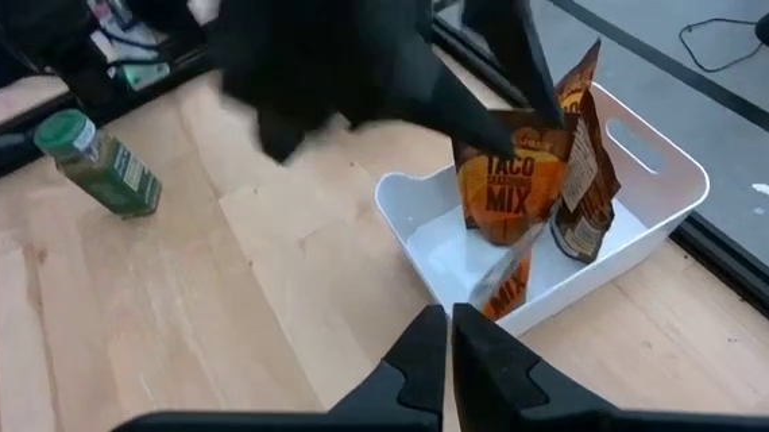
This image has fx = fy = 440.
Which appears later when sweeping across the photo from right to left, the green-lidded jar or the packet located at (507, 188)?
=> the green-lidded jar
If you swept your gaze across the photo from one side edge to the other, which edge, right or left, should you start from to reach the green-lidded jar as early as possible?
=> left
